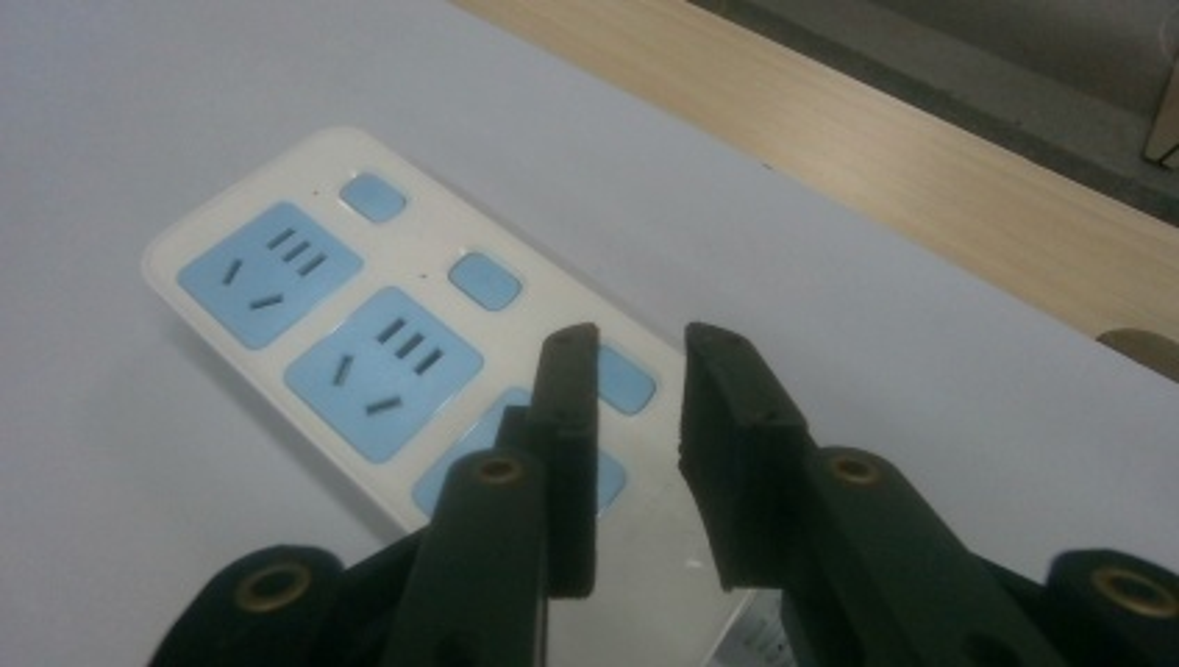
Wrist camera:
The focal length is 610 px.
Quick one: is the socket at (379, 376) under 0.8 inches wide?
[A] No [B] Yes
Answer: A
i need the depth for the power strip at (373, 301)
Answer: 6 inches
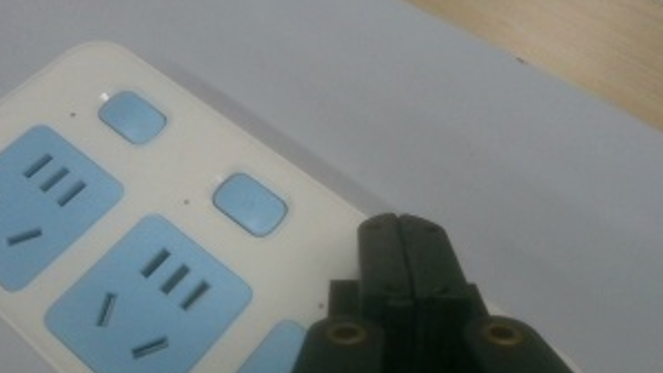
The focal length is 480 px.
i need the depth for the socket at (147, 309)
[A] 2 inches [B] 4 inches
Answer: B
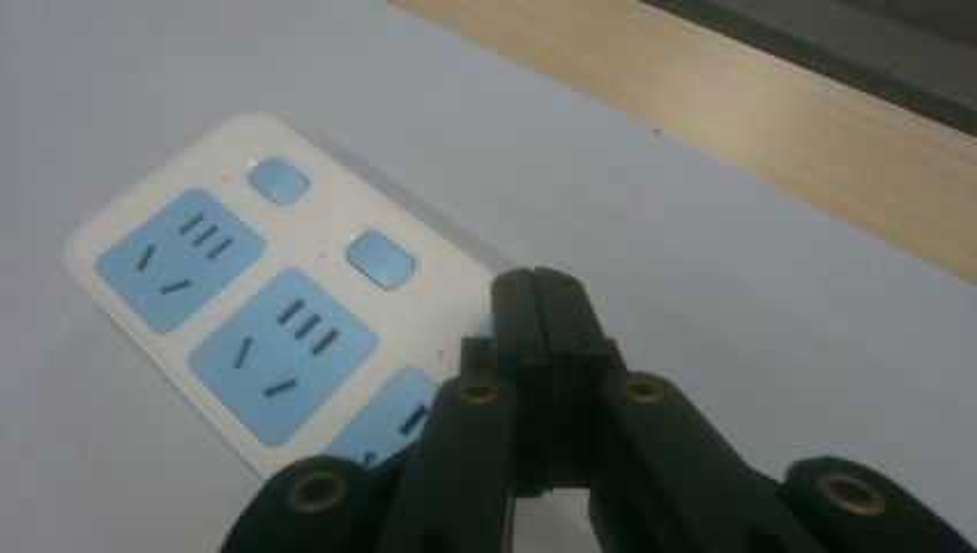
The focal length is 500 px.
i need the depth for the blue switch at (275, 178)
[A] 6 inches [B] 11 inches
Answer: A
